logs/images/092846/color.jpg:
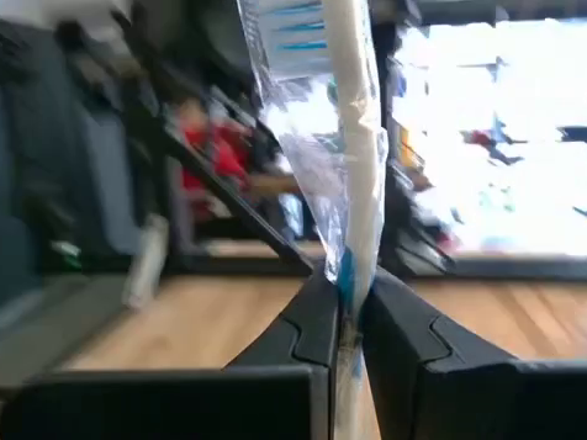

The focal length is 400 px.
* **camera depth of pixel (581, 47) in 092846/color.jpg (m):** 3.3
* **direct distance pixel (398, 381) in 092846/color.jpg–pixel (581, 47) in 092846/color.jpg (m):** 4.3
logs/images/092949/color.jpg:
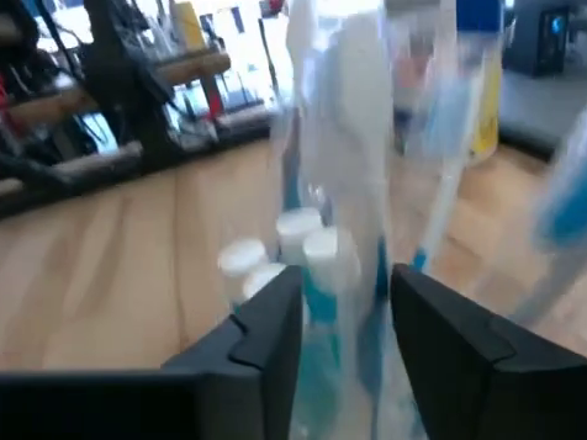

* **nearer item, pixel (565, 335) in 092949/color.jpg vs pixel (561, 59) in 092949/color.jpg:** pixel (565, 335) in 092949/color.jpg
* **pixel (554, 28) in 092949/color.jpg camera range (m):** 2.7
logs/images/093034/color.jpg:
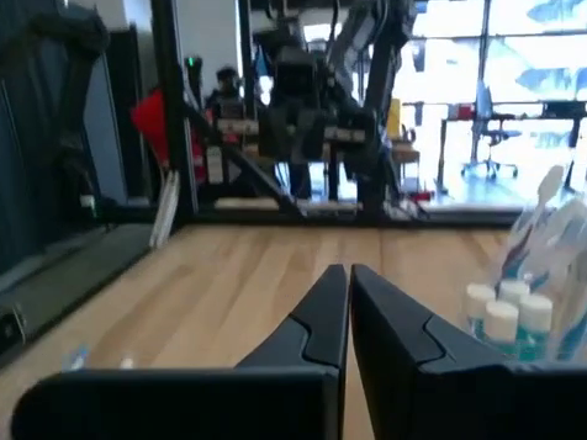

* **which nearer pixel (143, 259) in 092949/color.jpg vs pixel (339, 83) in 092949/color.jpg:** pixel (339, 83) in 092949/color.jpg
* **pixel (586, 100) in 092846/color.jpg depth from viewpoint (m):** 3.3
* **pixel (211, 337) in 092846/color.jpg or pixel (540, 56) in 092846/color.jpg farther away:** pixel (540, 56) in 092846/color.jpg
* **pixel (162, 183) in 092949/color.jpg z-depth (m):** 0.5
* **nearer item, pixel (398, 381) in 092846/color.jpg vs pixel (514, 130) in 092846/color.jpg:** pixel (398, 381) in 092846/color.jpg
